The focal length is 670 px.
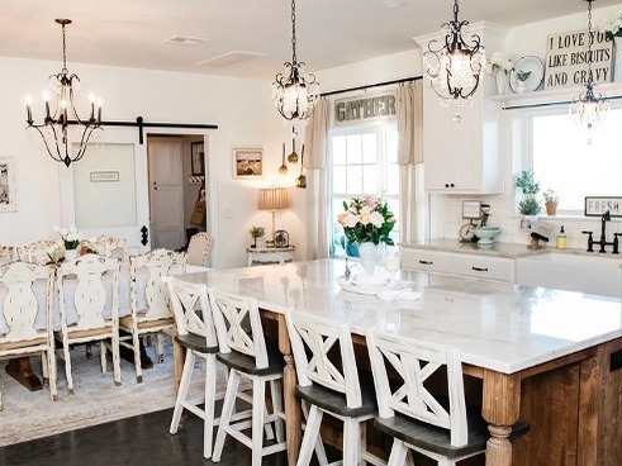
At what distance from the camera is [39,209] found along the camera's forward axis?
669 centimetres

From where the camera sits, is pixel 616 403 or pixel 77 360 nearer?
pixel 616 403

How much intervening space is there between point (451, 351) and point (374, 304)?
3.36 ft

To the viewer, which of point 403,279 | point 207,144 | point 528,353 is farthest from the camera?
point 207,144

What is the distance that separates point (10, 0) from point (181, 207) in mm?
5935

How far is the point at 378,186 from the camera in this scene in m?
7.28

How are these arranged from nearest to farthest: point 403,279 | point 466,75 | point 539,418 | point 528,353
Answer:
point 528,353 → point 539,418 → point 466,75 → point 403,279

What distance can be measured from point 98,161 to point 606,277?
5.06 meters

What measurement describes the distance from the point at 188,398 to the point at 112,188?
10.9 feet

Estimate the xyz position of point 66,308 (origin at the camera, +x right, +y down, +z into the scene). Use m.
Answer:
(-1.80, 0.56, 4.89)

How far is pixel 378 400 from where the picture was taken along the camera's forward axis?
2.63m

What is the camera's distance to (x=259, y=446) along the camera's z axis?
3294 mm

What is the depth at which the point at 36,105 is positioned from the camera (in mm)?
6575

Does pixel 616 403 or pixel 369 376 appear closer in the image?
pixel 616 403

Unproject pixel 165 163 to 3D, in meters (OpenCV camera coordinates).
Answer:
(-2.22, -1.05, 10.13)

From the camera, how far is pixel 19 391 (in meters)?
4.81

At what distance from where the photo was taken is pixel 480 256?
5.40 meters

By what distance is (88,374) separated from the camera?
5244 millimetres

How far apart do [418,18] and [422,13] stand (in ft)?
0.53

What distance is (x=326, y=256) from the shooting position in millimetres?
7704

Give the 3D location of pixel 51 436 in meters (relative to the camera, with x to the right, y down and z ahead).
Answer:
(-1.57, 1.23, 4.01)

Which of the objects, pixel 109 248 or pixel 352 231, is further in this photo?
pixel 109 248

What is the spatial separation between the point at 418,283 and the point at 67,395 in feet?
8.70
